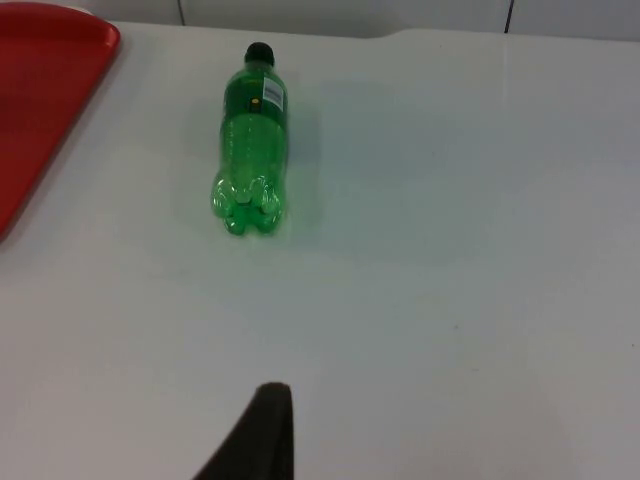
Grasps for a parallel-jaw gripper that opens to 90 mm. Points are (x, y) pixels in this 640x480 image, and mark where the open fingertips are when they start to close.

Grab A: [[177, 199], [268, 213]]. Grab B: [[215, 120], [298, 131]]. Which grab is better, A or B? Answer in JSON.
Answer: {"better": "B", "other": "finger_hits_object"}

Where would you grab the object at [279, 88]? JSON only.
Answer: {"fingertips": [[210, 147], [298, 145]]}

